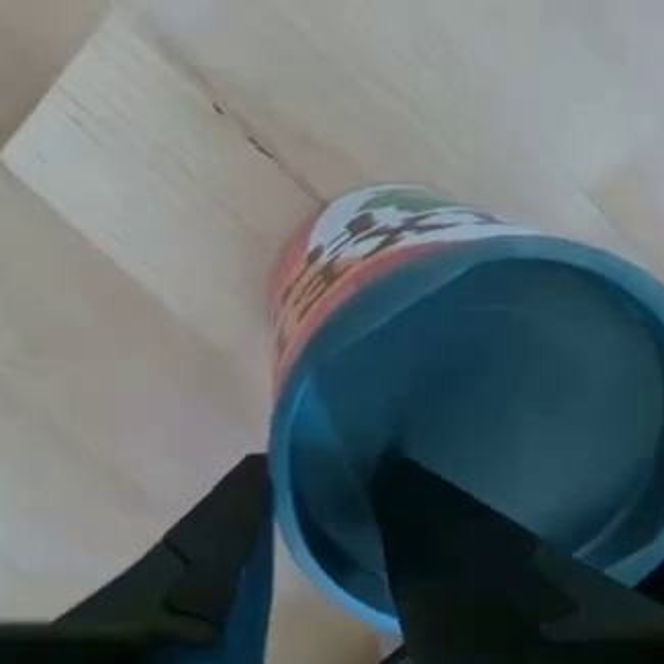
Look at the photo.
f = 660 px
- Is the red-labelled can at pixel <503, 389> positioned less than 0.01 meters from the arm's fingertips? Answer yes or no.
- no
